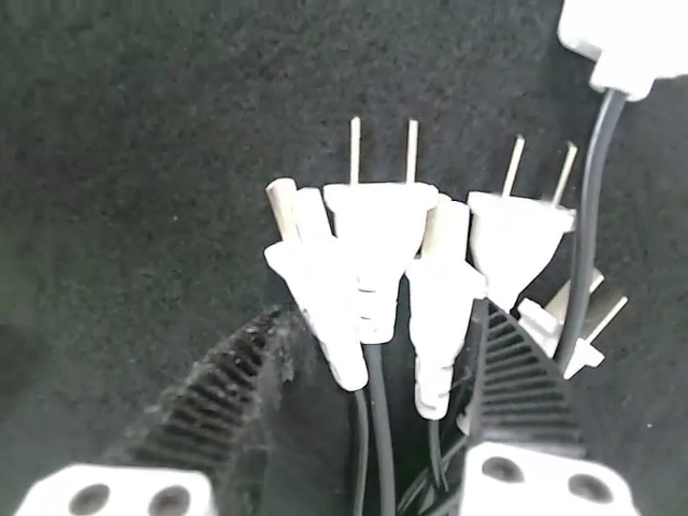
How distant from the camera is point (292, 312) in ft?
0.370

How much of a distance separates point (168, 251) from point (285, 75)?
0.154 ft

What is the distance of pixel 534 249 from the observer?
11.4 cm

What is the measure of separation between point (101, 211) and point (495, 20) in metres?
0.097

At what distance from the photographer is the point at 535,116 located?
0.116 metres

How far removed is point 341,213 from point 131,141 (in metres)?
0.047

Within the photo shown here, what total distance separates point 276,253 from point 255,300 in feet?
0.050

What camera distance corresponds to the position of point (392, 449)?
0.131 meters

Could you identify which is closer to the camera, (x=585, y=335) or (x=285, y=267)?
(x=285, y=267)

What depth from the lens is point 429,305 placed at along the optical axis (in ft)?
0.360

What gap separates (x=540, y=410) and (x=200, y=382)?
0.207ft

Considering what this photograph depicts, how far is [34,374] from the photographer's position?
113mm

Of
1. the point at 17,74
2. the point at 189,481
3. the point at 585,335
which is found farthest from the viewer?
the point at 585,335

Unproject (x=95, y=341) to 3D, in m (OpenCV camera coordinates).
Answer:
(-0.056, 0.021, 0.114)

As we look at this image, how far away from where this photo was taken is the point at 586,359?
0.126m

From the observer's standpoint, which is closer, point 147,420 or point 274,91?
point 147,420

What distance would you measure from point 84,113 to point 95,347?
2.07 inches

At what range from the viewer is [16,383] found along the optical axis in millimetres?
113

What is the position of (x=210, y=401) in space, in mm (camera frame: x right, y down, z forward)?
(-24, 28, 92)

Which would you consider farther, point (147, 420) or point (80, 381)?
point (80, 381)

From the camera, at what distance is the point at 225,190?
0.110 metres

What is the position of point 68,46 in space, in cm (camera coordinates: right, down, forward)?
(-5.5, -4.2, 10.0)

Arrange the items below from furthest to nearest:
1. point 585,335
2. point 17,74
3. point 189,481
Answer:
point 585,335, point 17,74, point 189,481
